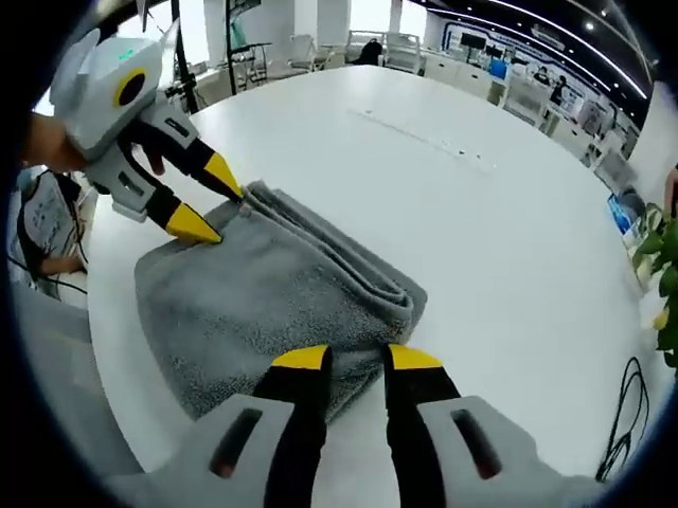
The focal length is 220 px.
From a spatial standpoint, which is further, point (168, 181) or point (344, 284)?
point (168, 181)

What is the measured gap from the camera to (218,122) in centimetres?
39.3

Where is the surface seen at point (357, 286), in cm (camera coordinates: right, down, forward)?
(0.4, 2.3, 13.5)

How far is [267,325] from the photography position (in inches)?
4.77

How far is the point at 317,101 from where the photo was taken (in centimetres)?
43.4

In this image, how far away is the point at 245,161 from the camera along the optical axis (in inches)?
11.14

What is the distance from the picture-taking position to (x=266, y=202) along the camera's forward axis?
7.20 inches

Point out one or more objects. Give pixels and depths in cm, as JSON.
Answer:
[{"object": "grey towel", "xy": [269, 307], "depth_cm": 12.8}, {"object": "white bench", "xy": [498, 254], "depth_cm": 19.8}]

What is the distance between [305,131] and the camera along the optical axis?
332 millimetres

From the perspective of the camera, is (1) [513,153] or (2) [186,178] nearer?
(2) [186,178]

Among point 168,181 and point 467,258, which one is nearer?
point 467,258

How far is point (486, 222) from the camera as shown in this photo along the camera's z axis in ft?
0.73

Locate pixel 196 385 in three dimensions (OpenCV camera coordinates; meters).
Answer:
(-0.093, 0.083, 0.091)

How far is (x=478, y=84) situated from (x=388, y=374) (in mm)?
2678

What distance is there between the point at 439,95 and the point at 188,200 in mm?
696

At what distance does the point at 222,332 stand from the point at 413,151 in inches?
12.51

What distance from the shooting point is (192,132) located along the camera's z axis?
5.32 inches

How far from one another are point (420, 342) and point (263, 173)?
26.0 cm
